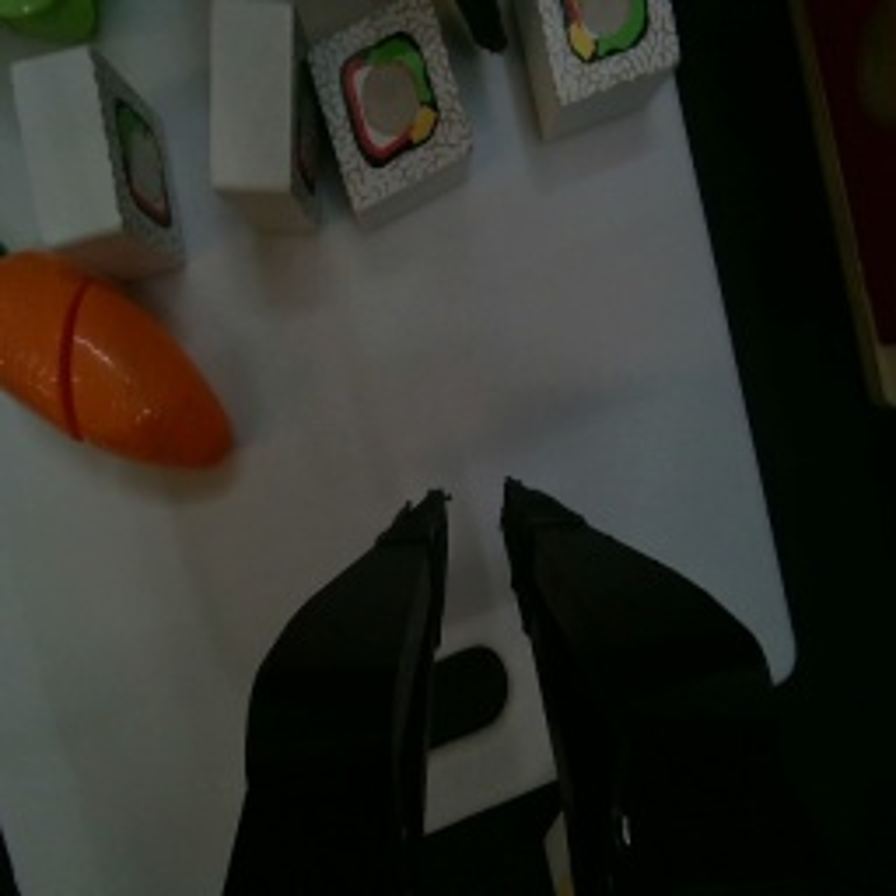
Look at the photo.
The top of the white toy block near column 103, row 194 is 3.5 cm above the table.
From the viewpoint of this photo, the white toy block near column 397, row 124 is 16.4 cm away.
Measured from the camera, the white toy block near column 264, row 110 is 14.8 cm away.
